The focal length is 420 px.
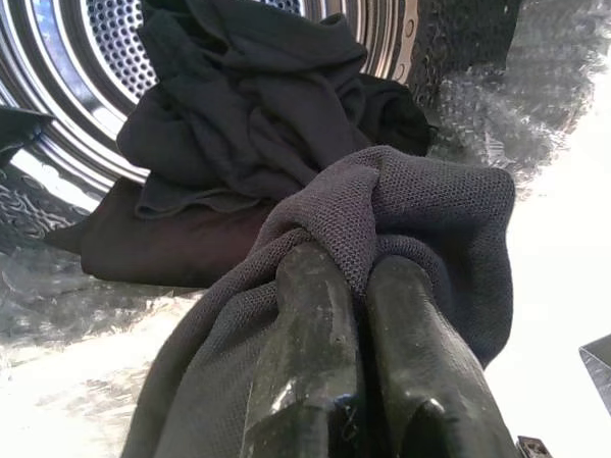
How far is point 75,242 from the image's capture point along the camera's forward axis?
0.787ft

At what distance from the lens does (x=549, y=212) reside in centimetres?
21.1

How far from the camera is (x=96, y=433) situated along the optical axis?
0.560 feet

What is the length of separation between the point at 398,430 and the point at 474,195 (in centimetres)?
5.5

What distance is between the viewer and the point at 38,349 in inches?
7.33

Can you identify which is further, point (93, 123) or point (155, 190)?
point (93, 123)

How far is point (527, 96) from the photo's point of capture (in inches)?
9.62

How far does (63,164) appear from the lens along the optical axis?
1.698ft

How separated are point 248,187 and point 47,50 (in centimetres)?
47.1

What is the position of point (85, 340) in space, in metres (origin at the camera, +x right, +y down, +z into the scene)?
(-0.101, 0.051, 0.190)

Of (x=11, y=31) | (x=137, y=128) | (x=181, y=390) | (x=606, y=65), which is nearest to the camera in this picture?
(x=181, y=390)

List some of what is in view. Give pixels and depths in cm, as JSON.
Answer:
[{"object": "open washing machine drum", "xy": [44, 100], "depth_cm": 53.5}]

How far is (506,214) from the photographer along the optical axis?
0.301 ft

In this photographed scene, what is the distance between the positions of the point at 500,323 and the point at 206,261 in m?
0.157

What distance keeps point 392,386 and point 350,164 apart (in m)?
0.058

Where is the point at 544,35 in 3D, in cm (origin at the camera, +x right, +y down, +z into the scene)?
(14.0, -11.4, 23.5)

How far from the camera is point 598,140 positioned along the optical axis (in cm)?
21.1

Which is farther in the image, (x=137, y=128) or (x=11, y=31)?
(x=11, y=31)
